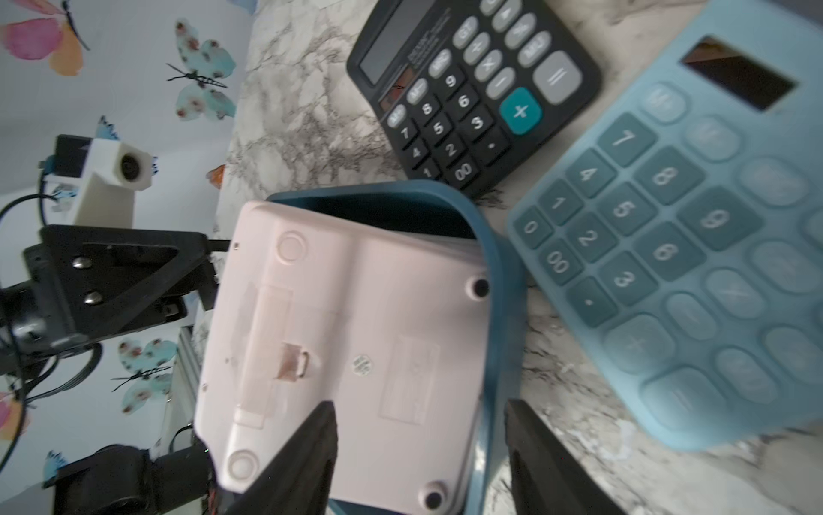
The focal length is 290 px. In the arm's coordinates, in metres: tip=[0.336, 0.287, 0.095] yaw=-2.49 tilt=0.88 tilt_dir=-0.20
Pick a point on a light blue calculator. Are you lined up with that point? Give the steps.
Light blue calculator: pixel (690, 223)
Where the gripper would land if lowered vertically: (468, 394)
Error right in the picture ≈ 0.079 m
Error up in the picture ≈ 0.063 m
Picture right, in the arm's axes = (cos(yaw), sin(yaw)) = (cos(-2.49), sin(-2.49)) = (-0.795, -0.606)
Picture up, in the arm's axes = (-sin(yaw), cos(yaw)) = (0.606, -0.795)
Move = error right * picture right + error up * picture up = 0.079 * (-0.795, -0.606) + 0.063 * (0.606, -0.795) = (-0.025, -0.098) m
New position = tip + move = (0.336, 0.287) + (-0.025, -0.098) = (0.311, 0.189) m
Length of the move = sqrt((-0.025)^2 + (-0.098)^2) = 0.101 m
Lined up (within 0.02 m)? 0.101 >= 0.02, so no
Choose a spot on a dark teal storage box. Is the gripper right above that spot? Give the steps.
Dark teal storage box: pixel (503, 312)
Where the gripper would land if lowered vertically: (468, 394)
Error right in the picture ≈ 0.023 m
Error up in the picture ≈ 0.033 m
Picture right, in the arm's axes = (cos(yaw), sin(yaw)) = (cos(-2.49), sin(-2.49)) = (-0.795, -0.606)
Picture up, in the arm's axes = (-sin(yaw), cos(yaw)) = (0.606, -0.795)
Move = error right * picture right + error up * picture up = 0.023 * (-0.795, -0.606) + 0.033 * (0.606, -0.795) = (0.002, -0.040) m
New position = tip + move = (0.336, 0.287) + (0.002, -0.040) = (0.338, 0.247) m
Length of the move = sqrt(0.002^2 + (-0.040)^2) = 0.040 m
Lined up (within 0.02 m)? 0.040 >= 0.02, so no
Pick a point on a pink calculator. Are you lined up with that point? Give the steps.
Pink calculator: pixel (339, 321)
Where the gripper would land if lowered vertically: (468, 394)
Error right in the picture ≈ -0.040 m
Error up in the picture ≈ 0.028 m
Picture right, in the arm's axes = (cos(yaw), sin(yaw)) = (cos(-2.49), sin(-2.49)) = (-0.795, -0.606)
Picture up, in the arm's axes = (-sin(yaw), cos(yaw)) = (0.606, -0.795)
Move = error right * picture right + error up * picture up = -0.040 * (-0.795, -0.606) + 0.028 * (0.606, -0.795) = (0.049, 0.002) m
New position = tip + move = (0.336, 0.287) + (0.049, 0.002) = (0.385, 0.289) m
Length of the move = sqrt(0.049^2 + 0.002^2) = 0.049 m
Lined up (within 0.02 m)? 0.049 >= 0.02, so no
